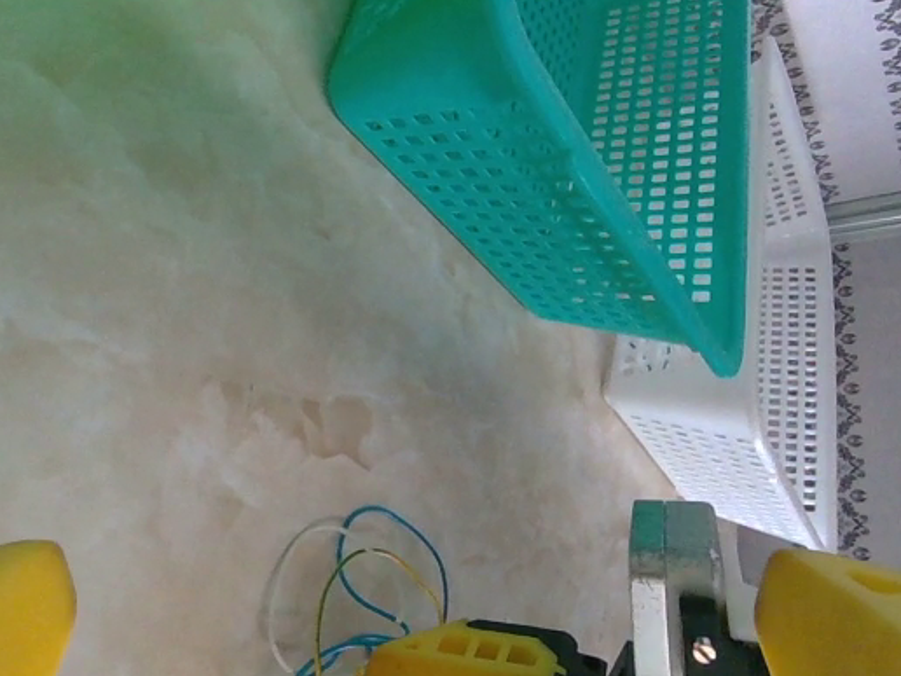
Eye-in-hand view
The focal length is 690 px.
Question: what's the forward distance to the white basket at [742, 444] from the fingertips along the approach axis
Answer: The forward offset of the white basket at [742, 444] from the gripper's fingertips along the approach axis is 26.0 centimetres.

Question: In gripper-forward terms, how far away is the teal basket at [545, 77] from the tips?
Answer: Looking down the gripper's axis, the fingertips are behind the teal basket at [545, 77] by 14.1 centimetres.

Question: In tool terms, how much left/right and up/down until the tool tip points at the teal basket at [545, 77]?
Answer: The horizontal and vertical correction to target the teal basket at [545, 77] is 3.8 centimetres right and 5.0 centimetres up.

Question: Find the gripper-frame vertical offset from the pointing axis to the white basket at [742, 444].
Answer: The gripper's vertical error to the white basket at [742, 444], expressed in its own frame, is 16.3 centimetres down.

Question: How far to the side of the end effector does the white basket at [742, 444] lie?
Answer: To be in line with the white basket at [742, 444], the fingertips should slide 19.3 centimetres right.

